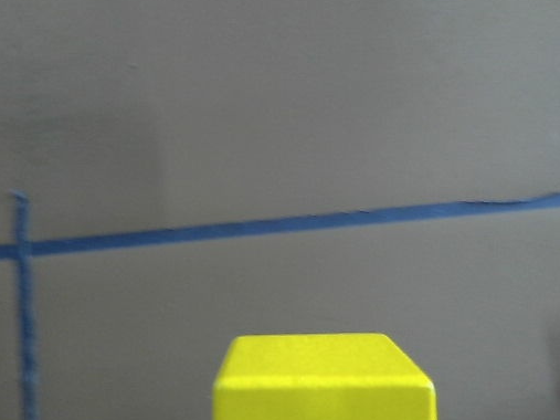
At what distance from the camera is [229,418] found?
0.373ft

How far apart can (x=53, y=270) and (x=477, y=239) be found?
27.1cm

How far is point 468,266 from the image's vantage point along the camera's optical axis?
0.334 metres

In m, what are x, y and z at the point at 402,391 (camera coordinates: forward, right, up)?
(0.115, 0.027, -0.041)

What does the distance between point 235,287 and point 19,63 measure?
195 millimetres

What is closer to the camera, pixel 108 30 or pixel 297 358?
pixel 297 358

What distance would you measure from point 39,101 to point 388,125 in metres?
0.221

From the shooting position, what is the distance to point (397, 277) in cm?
33.2

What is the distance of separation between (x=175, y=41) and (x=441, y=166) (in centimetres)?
18.8

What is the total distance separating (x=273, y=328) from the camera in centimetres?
32.8

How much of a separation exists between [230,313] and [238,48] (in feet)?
0.553

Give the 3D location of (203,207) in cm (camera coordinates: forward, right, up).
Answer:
(32.5, -4.8, 0.2)

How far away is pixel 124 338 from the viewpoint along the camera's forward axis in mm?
324

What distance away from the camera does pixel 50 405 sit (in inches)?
12.67

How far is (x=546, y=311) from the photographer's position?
13.26 inches

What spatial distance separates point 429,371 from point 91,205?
0.790 feet

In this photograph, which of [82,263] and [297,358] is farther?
[82,263]

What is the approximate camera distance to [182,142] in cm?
32.5

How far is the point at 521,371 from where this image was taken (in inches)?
13.25

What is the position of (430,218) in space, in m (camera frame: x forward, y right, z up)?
(0.333, 0.097, -0.005)

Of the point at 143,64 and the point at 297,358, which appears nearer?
the point at 297,358
